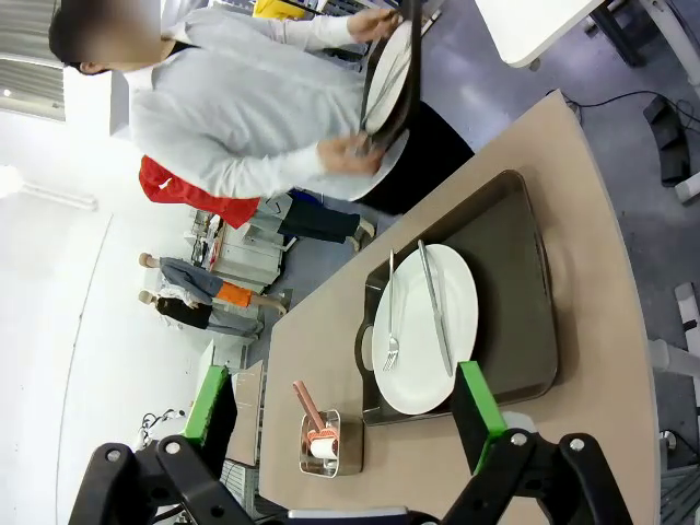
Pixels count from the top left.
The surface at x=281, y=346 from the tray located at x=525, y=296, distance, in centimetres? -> 93.7
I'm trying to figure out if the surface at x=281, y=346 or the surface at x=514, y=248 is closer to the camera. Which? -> surface at x=514, y=248
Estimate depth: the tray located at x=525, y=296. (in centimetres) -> 44.1
